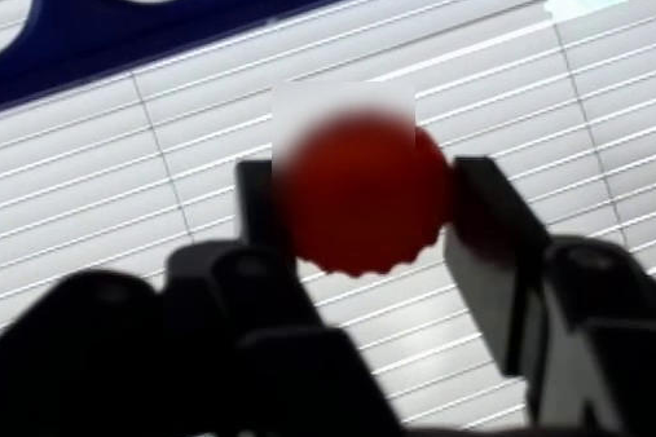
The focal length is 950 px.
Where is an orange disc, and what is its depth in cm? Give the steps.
Pixel: (364, 185)
Edges: (277, 194), (449, 194)
Span in pixels = 449 − 277 = 172 px
Actual span ≈ 2.9 cm
Depth = focal length × actual span / span in pixels = 950 × 2.9 / 172 = 16.0 cm
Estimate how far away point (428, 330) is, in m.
0.719
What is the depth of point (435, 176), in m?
0.157
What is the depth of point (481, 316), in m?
0.148
